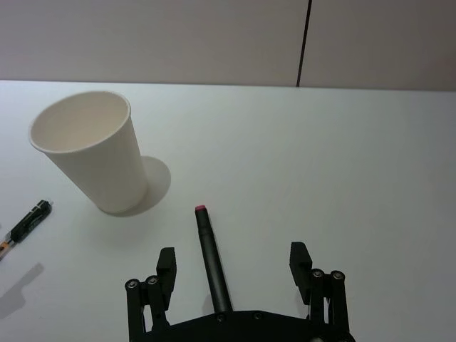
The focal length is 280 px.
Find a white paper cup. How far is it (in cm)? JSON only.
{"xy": [92, 152], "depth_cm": 22.8}
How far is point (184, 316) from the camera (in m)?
0.243
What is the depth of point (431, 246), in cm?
27.6
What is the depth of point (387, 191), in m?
0.319
